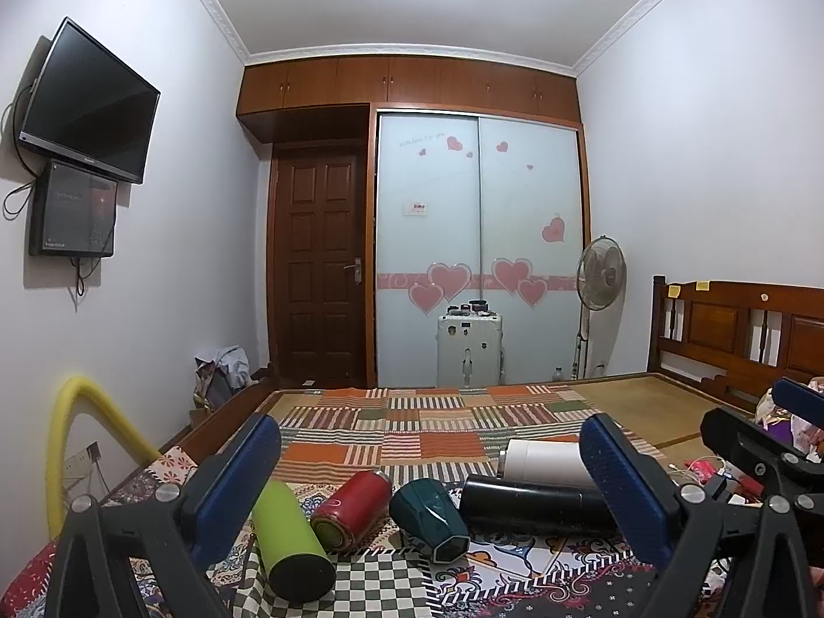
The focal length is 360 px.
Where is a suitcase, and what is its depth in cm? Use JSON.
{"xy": [468, 348], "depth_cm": 200.3}
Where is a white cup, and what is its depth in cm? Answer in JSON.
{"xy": [542, 459], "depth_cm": 41.2}
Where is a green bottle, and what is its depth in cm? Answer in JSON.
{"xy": [289, 539], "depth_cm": 26.8}
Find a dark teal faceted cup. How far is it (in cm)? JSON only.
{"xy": [431, 516], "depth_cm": 32.8}
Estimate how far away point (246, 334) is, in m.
2.580
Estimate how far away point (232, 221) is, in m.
2.252
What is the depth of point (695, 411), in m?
1.098
